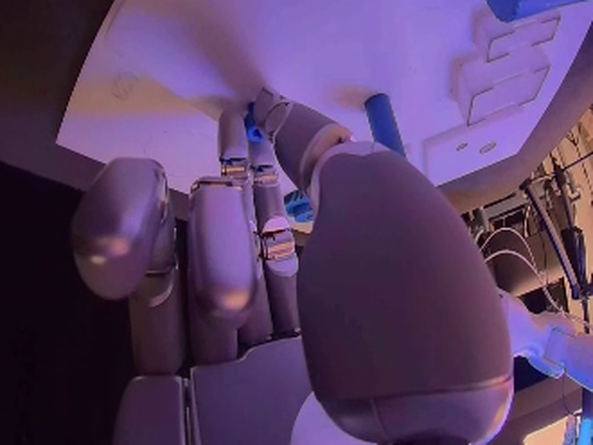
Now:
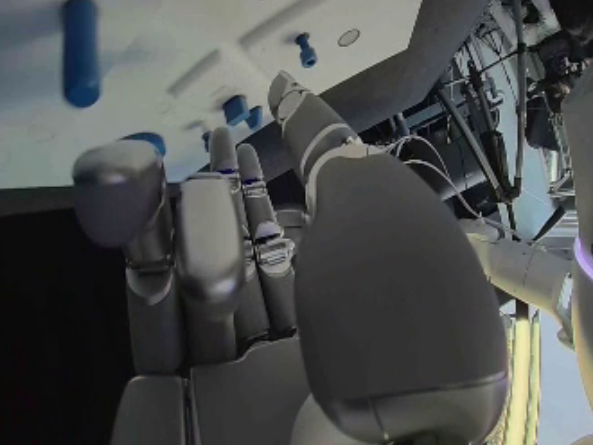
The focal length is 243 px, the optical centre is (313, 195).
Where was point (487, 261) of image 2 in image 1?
[565, 351]
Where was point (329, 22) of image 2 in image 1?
[481, 137]
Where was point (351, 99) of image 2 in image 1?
[461, 191]
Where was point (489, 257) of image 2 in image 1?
[567, 348]
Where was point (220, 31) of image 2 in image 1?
[417, 132]
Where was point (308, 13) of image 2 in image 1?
[473, 131]
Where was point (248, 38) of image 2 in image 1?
[430, 140]
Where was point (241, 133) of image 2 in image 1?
hidden
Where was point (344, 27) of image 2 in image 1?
[486, 140]
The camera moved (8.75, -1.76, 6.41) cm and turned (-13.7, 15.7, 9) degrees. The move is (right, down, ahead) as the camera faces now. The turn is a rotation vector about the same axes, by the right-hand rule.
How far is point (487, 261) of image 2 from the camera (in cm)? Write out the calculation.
Match in image 1: (565, 351)
Lens distortion: too large to triangulate
Depth by eye: about 41.3 cm
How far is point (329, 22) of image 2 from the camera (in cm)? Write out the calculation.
Match in image 1: (481, 137)
Lens distortion: too large to triangulate
Depth by eye: about 17.2 cm
